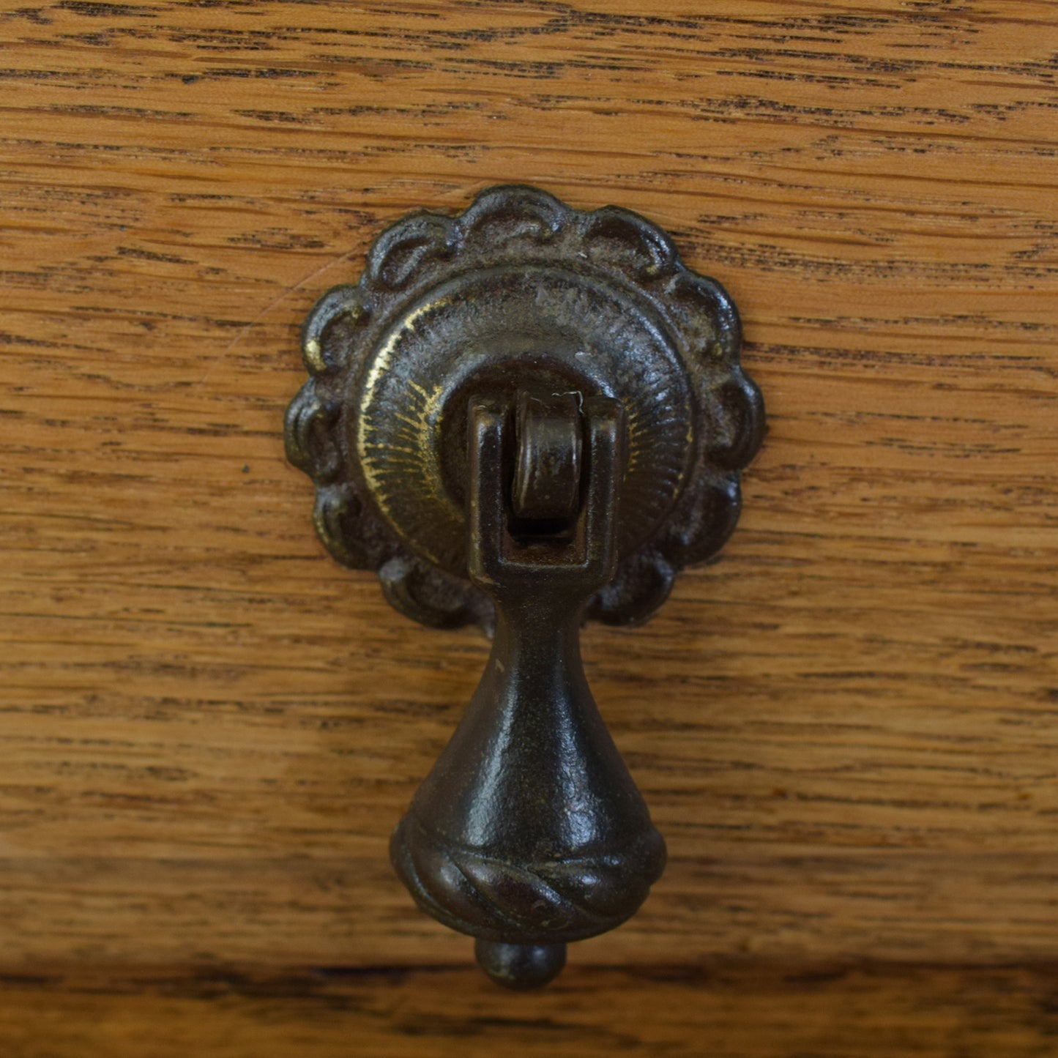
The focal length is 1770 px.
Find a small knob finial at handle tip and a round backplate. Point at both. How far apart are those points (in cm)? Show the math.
Small knob finial at handle tip: at (520, 963), depth ~ 14.7 cm
Round backplate: at (506, 346), depth ~ 14.1 cm
Offset in the image plane ~ 5.1 cm
Depth offset = 14.7 - 14.1 = 0.6 cm
Distance = sqrt(offset in the image plane**2 + depth offset**2) = sqrt(5.1**2 + 0.6**2) = 5.1 cm
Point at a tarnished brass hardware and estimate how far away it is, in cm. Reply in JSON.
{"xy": [527, 522], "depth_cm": 13.5}
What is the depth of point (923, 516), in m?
0.153
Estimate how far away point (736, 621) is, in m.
0.156
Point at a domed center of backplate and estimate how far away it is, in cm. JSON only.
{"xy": [506, 364], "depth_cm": 14.1}
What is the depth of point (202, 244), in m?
0.145
